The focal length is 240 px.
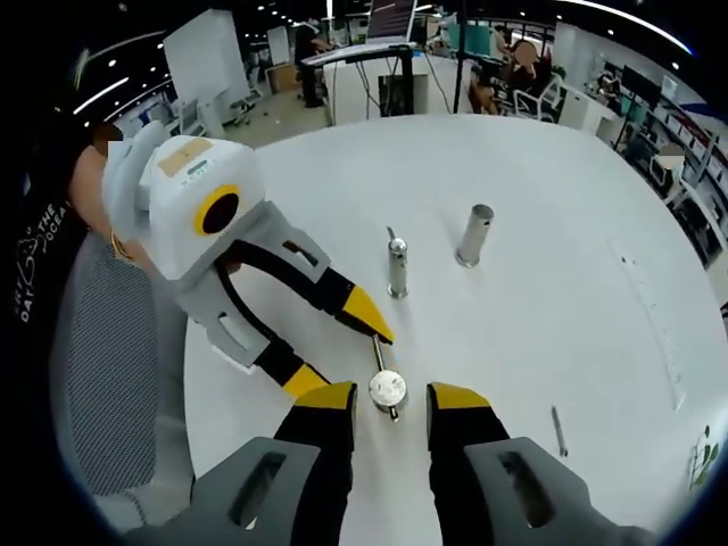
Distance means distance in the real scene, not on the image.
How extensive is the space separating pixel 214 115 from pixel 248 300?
125.68 inches

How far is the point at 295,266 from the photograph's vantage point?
0.145m

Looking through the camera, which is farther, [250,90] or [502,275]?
[250,90]

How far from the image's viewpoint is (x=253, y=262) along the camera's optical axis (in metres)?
0.138

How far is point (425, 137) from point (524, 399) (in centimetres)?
43.5

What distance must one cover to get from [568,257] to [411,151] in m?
0.286

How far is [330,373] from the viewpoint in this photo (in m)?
0.183

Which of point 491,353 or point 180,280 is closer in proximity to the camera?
point 180,280

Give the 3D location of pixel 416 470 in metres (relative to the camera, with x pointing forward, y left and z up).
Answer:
(0.136, -0.028, -0.142)

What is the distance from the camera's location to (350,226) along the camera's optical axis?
0.883ft

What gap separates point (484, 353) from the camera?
0.600 ft

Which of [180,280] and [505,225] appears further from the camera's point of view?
[505,225]

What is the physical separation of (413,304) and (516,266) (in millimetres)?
121

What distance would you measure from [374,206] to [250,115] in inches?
173.60

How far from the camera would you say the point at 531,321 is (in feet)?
0.632

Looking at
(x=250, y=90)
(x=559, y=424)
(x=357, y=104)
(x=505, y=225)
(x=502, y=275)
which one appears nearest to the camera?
(x=559, y=424)

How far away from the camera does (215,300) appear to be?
114mm

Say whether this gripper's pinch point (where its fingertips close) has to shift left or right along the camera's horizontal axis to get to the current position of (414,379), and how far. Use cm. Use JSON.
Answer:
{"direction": "right", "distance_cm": 2.4}

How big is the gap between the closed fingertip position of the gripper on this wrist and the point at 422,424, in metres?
0.065

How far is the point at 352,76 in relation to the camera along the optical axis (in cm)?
131.6

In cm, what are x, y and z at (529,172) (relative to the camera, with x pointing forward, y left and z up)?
(32.6, -25.7, 18.1)

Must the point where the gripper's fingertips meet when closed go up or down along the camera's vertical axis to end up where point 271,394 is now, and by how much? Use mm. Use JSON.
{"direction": "down", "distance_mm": 36}

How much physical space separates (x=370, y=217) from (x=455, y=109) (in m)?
1.766

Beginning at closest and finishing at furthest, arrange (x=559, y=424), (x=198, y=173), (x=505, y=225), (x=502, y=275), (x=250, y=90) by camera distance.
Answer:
(x=198, y=173) < (x=559, y=424) < (x=502, y=275) < (x=505, y=225) < (x=250, y=90)

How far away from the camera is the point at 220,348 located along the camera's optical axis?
0.110m

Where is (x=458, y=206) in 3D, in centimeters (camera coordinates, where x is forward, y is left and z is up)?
(27.9, -9.9, 8.9)

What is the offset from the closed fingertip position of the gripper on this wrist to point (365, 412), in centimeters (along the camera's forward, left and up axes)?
(4.0, 1.4, -4.1)
